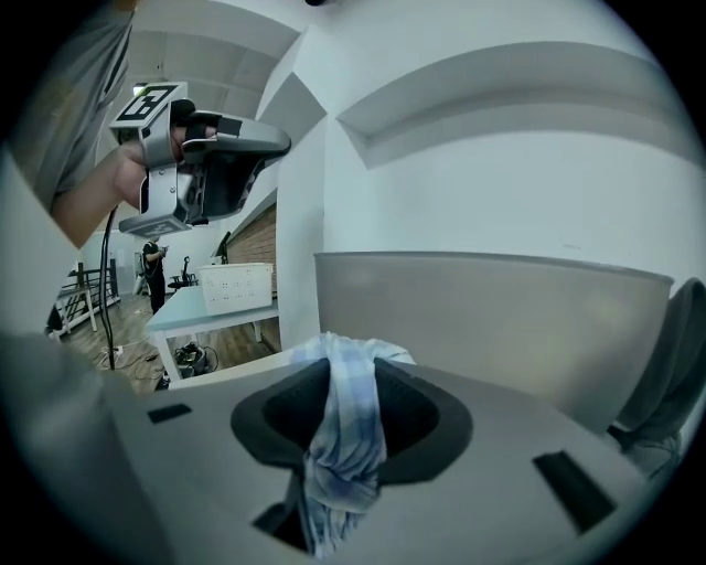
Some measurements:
Is distance camera to the point at (363, 140) smaller than 25cm? Answer yes or no.

No

Give me the depth of the point at (233, 300). Round it.

I'd say 63cm.

Is the point at (338, 148) or is the point at (464, 141) the farther one from the camera?

the point at (338, 148)

